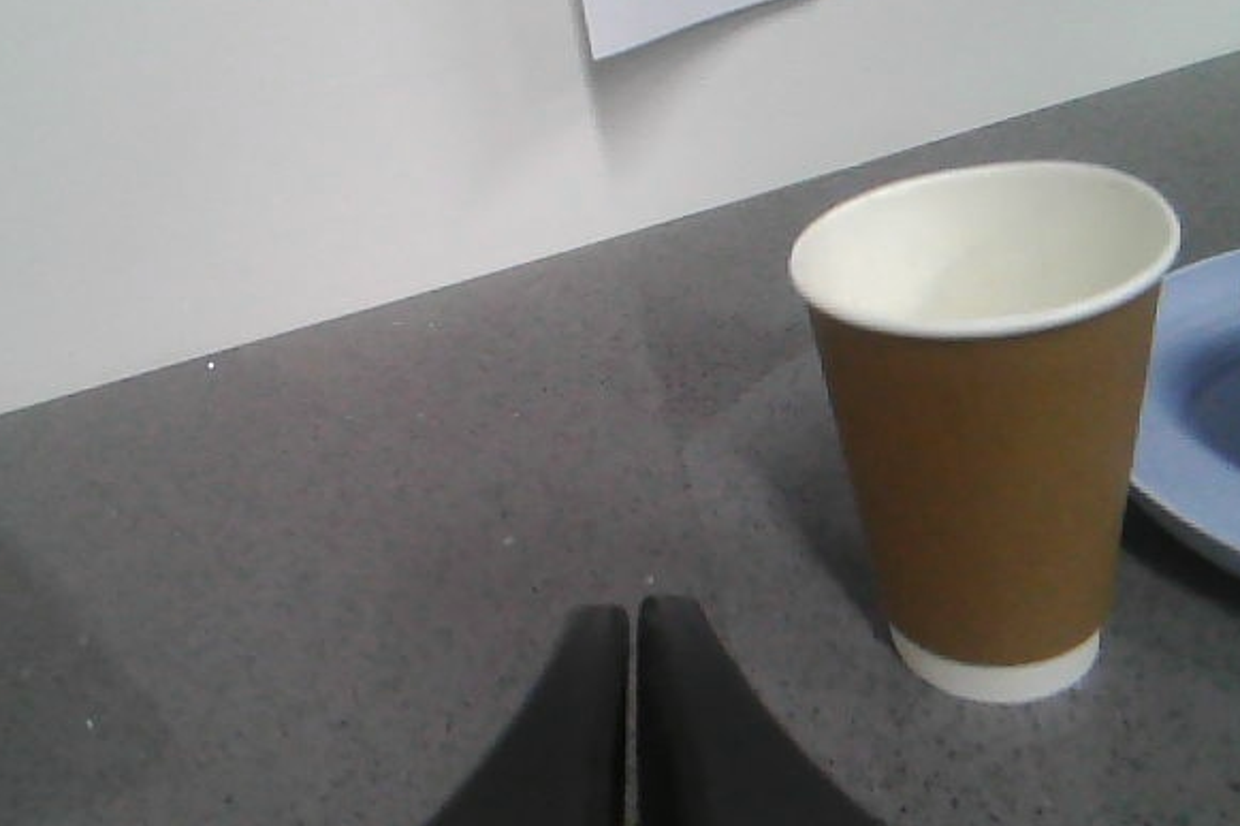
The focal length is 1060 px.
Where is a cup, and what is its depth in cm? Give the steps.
Location: (982, 295)
Edge pixels: (908, 665), (1000, 166)
Size in the image = √((1000 - 908)² + (665 - 166)²) = 507 px
Real size ≈ 14.1 cm
Depth = focal length · real size / size in the image = 1060 · 14.1 / 507 = 29.5 cm
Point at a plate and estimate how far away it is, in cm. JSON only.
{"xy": [1226, 472], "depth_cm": 32.4}
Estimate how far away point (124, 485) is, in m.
0.49
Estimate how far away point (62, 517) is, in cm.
48.3
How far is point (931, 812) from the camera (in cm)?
26.1
